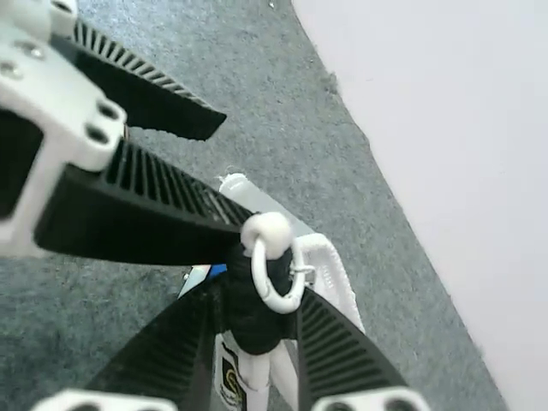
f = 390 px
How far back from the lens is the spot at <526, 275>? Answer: 40.5cm
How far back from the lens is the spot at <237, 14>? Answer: 51.2cm
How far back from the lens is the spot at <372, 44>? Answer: 50.2cm
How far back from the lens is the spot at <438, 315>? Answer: 44.5cm
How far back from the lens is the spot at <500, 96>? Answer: 40.3cm
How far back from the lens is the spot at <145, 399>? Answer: 7.5cm
